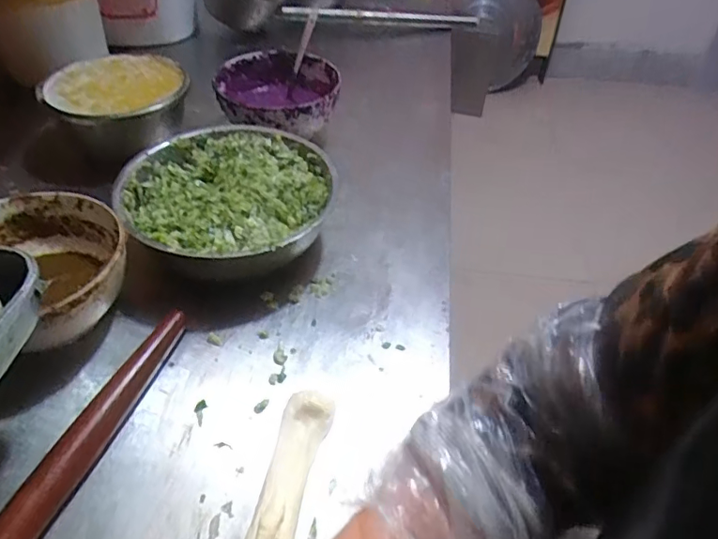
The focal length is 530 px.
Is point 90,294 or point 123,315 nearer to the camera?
point 90,294

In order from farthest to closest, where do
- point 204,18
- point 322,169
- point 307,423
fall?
point 204,18
point 322,169
point 307,423

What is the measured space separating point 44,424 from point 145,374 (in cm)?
8.9

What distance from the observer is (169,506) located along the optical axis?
0.407m

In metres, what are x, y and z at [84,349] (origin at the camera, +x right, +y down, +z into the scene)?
(-0.273, 0.080, 0.522)

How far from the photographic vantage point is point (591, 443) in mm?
270

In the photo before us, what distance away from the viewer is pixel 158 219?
1.843 ft

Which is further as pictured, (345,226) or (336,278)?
(345,226)

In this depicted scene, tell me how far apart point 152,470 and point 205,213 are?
0.267m

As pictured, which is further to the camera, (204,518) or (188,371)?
(188,371)

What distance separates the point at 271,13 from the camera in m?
1.146

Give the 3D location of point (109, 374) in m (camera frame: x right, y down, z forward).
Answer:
(-0.232, 0.097, 0.490)

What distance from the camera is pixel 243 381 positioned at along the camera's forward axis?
49.6 centimetres

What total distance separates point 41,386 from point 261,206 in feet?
0.921

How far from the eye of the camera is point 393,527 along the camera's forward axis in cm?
28.5

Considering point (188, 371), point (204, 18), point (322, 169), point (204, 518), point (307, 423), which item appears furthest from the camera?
point (204, 18)

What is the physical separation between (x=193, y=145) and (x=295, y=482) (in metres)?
0.442

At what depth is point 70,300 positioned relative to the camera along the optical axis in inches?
17.62

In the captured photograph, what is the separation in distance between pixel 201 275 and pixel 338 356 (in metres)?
0.174

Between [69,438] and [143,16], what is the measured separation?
95.1cm

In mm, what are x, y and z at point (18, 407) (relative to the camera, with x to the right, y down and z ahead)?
(-306, 123, 473)

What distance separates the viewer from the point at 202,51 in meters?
1.210

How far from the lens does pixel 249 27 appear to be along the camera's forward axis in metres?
1.099
